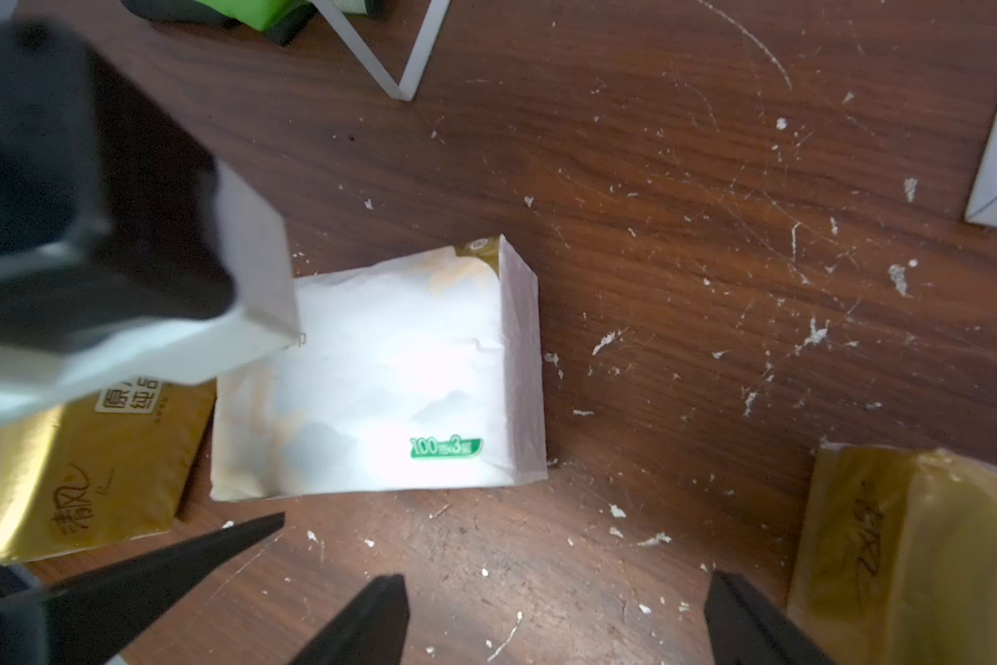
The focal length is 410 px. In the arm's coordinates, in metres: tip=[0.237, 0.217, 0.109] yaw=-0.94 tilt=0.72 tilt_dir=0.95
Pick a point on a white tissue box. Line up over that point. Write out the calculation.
White tissue box: at (402, 399)
Going straight down, the gripper lands at: (607, 535)
Gap right in the picture ≈ -0.069 m
Gap up in the picture ≈ 0.051 m
Picture right, in the arm's axes = (cos(yaw), sin(yaw)) = (cos(-0.94), sin(-0.94)) = (0.590, -0.808)
Picture up, in the arm's axes = (-sin(yaw), cos(yaw)) = (0.808, 0.590)
Move = gap right * picture right + gap up * picture up = -0.069 * (0.590, -0.808) + 0.051 * (0.808, 0.590) = (0.000, 0.086) m
Goal = tip + move = (0.237, 0.217) + (0.000, 0.086) = (0.237, 0.303) m
Length of the move = sqrt(0.000^2 + 0.086^2) = 0.086 m
Already lined up (within 0.02 m)? 0.086 >= 0.02, so no
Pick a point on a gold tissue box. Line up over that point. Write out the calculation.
Gold tissue box: at (69, 480)
Going straight down, the gripper lands at: (607, 535)
Gap right in the picture ≈ -0.242 m
Gap up in the picture ≈ 0.021 m
Picture right, in the arm's axes = (cos(yaw), sin(yaw)) = (cos(-0.94), sin(-0.94)) = (0.590, -0.808)
Picture up, in the arm's axes = (-sin(yaw), cos(yaw)) = (0.808, 0.590)
Move = gap right * picture right + gap up * picture up = -0.242 * (0.590, -0.808) + 0.021 * (0.808, 0.590) = (-0.126, 0.208) m
Goal = tip + move = (0.237, 0.217) + (-0.126, 0.208) = (0.111, 0.425) m
Length of the move = sqrt((-0.126)^2 + 0.208^2) = 0.243 m
Already lined up (within 0.02 m)? 0.243 >= 0.02, so no
